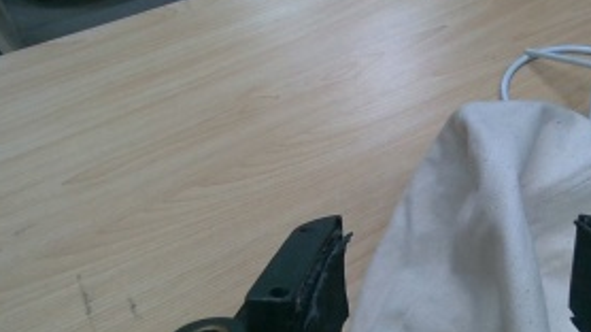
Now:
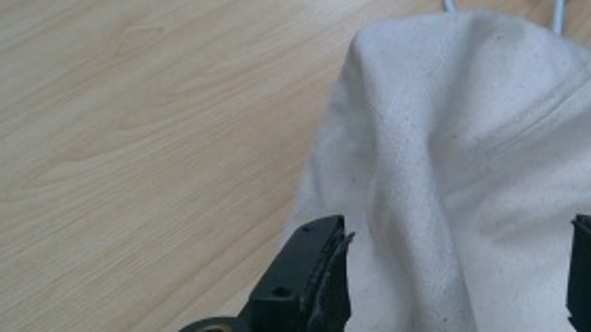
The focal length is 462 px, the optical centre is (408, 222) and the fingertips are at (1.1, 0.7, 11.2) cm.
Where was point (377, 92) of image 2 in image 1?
[481, 145]
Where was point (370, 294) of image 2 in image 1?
[449, 299]
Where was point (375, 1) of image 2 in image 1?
[448, 92]
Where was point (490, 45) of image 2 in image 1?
[551, 126]
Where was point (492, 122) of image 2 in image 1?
[551, 178]
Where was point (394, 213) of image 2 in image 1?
[491, 221]
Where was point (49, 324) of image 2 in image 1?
[175, 307]
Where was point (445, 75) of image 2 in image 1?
[526, 139]
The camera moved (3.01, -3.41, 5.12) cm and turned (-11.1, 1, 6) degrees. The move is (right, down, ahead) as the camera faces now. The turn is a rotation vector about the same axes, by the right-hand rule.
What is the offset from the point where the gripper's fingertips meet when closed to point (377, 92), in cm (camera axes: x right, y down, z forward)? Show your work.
Same point in image 1: (481, 145)
Lens distortion: small
With the camera's turn undone = (481, 145) rotated by (11.1, -1, -6) degrees = (463, 42)
Parallax in x = 463 - 377 = 86 px
Pixels from centre = 463 - 408 = 55 px
Depth = (focal length * move right - pixels from centre * move ahead) / parallax = (462 * 3.01 - 55 * 5.12) / 86 = (1390.62 - 281.6) / 86 = 1109.02 / 86 = 12.9 cm
Right of the camera = (x - centre x) * depth / focal length = (377 - 408) * 12.9 / 462 = -0.9 cm
Down from the camera = (y - centre y) * depth / focal length = (92 - 222) * 12.9 / 462 = -3.6 cm
Offset = (right, down, depth) - fingertips = (-0.9, -3.6, 12.9) - (1.1, 0.7, 11.2) = (-2.0, -4.3, 1.7) cm
If I closed now, would that point be between the fingertips? no
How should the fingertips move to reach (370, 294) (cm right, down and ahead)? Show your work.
Same point in image 1: (449, 299)
Lens distortion: small
With the camera's turn undone = (449, 299) rotated by (11.1, -1, -6) degrees = (443, 205)
Parallax in y = 205 - 294 = -89 px
Pixels from centre = 205 - 222 = -17 px
Depth = (focal length * move down - pixels from centre * move ahead) / parallax = (462 * (-3.41) - (-17) * 5.12) / (-89) = (-1575.42 - (-87.04)) / (-89) = -1488.38 / (-89) = 16.7 cm
Right of the camera = (x - centre x) * depth / focal length = (370 - 408) * 16.7 / 462 = -1.4 cm
Down from the camera = (y - centre y) * depth / focal length = (294 - 222) * 16.7 / 462 = 2.6 cm
Offset = (right, down, depth) - fingertips = (-1.4, 2.6, 16.7) - (1.1, 0.7, 11.2) = (-2.5, 1.9, 5.5) cm
If I closed now, would that point be between the fingertips? no
